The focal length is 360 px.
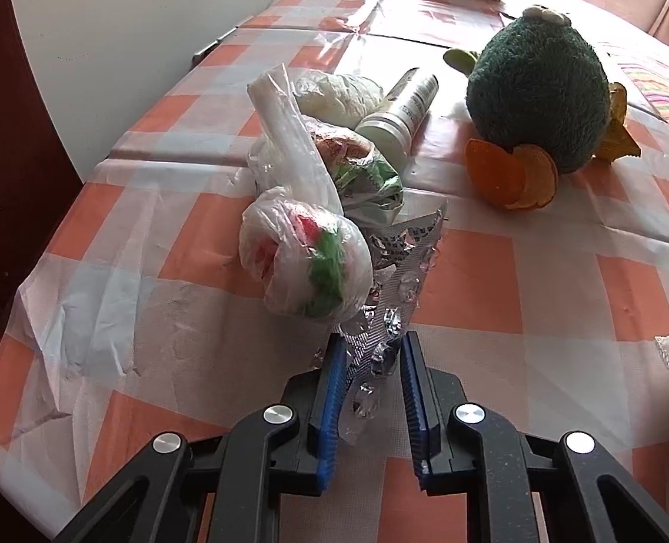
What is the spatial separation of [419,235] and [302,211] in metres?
0.05

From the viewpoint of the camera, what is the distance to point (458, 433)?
2.91 inches

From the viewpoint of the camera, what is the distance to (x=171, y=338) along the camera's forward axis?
140 mm

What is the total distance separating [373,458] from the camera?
11.6 cm

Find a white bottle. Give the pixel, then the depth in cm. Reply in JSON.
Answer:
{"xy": [398, 114], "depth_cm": 18.6}

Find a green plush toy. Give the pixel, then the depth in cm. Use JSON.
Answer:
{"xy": [539, 102], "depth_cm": 15.3}

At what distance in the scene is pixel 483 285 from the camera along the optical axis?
157 mm

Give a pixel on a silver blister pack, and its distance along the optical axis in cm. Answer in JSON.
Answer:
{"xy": [398, 278], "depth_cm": 12.3}

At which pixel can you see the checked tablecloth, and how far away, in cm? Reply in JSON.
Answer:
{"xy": [486, 296], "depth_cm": 15.3}

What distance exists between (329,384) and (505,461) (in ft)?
0.16

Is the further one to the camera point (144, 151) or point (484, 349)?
point (144, 151)

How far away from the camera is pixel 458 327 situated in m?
0.14

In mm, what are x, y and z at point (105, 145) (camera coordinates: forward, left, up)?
(419, 331, 173)

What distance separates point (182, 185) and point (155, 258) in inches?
2.01

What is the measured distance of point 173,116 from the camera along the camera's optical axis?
0.773ft

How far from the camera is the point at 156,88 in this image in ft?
1.60

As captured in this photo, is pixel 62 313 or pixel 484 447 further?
pixel 62 313

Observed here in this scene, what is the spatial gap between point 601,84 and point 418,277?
17.2cm

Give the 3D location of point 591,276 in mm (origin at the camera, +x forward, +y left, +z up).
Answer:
(159, -136, -4)

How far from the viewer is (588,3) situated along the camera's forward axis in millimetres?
813

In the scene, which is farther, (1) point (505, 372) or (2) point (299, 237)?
(1) point (505, 372)
